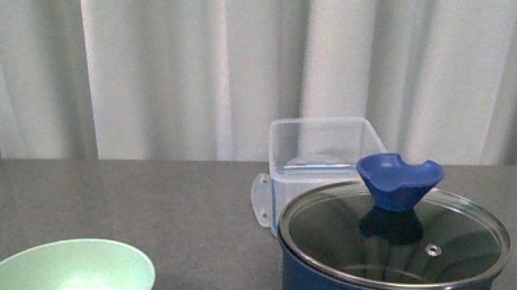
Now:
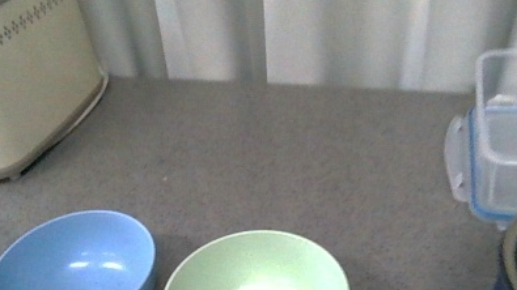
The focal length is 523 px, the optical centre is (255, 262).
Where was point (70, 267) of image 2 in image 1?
out of view
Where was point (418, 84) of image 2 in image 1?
[230, 157]
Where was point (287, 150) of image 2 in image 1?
[113, 204]
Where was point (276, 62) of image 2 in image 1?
[106, 144]
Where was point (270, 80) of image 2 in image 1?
[101, 158]
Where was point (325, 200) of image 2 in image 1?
[146, 236]
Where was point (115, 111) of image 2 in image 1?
out of view
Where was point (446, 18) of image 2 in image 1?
[245, 99]
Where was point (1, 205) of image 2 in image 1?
out of view
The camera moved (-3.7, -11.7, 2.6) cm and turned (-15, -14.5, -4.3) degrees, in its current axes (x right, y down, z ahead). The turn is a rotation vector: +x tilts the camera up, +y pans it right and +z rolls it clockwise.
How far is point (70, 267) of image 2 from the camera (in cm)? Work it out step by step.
Same point in image 1: out of view, so can't triangulate
Estimated depth ≈ 45.8 cm
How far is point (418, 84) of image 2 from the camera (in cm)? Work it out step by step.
Same point in image 1: (230, 157)
Lens distortion: small
Without the rotation = (230, 157) rotated by (15, 14.5, 4.3) degrees = (383, 1)
Parallax in y = 1 - 84 = -83 px
Pixels from centre = 1 - 262 = -261 px
Depth = (focal length * move down - pixels from centre * move ahead) / parallax = (523 * (-11.7) - (-261) * 2.6) / (-83) = (-6119.1 - (-678.6)) / (-83) = -5440.5 / (-83) = 65.5 cm
